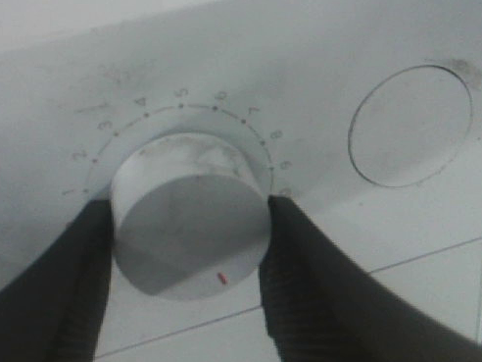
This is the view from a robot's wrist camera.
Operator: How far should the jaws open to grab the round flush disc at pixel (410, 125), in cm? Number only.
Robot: 3.6
